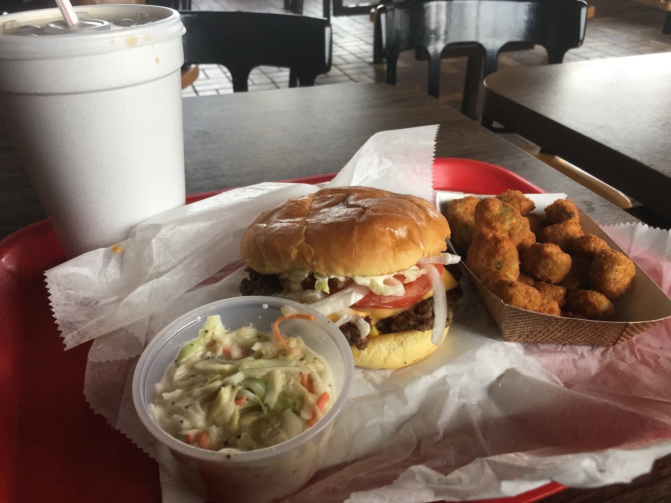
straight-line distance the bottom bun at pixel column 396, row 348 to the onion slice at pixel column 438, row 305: 1.3 inches
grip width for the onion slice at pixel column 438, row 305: 0.3 inches
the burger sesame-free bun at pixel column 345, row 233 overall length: 4.2 inches
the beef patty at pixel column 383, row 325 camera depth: 13.4 inches
